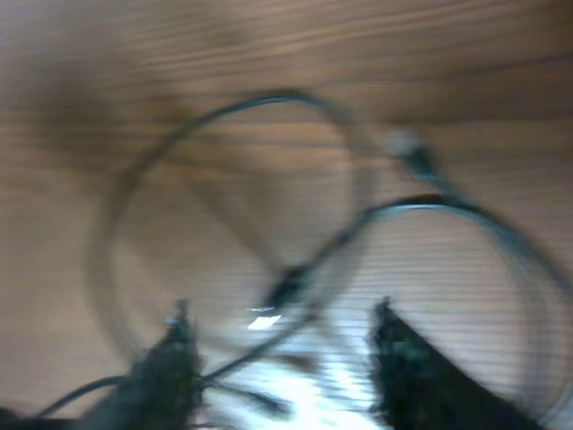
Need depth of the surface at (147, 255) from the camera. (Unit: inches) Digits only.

10.5

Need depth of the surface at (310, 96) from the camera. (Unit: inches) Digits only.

9.4

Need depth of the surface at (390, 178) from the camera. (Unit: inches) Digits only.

8.8

